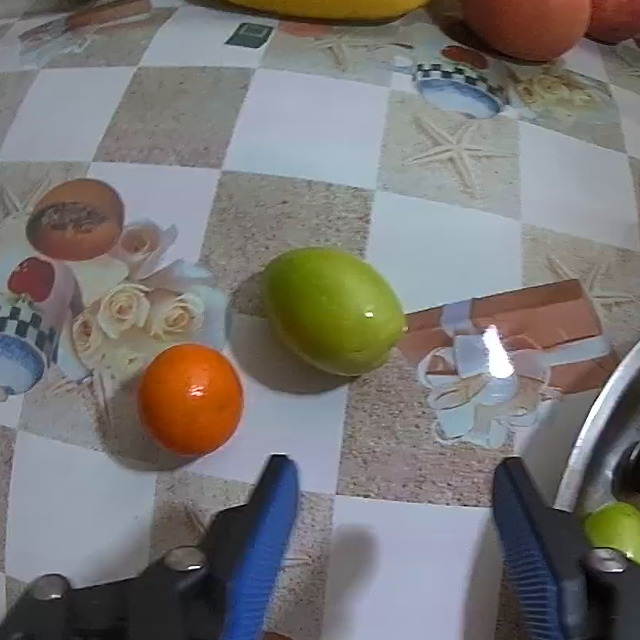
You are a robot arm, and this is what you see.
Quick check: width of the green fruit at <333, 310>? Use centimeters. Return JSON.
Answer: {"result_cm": 5.1}
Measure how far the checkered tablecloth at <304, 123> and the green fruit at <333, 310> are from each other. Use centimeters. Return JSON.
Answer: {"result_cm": 10.5}
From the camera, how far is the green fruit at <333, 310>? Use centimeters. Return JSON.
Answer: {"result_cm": 15.0}
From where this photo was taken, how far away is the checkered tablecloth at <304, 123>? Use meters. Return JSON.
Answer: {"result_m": 0.202}
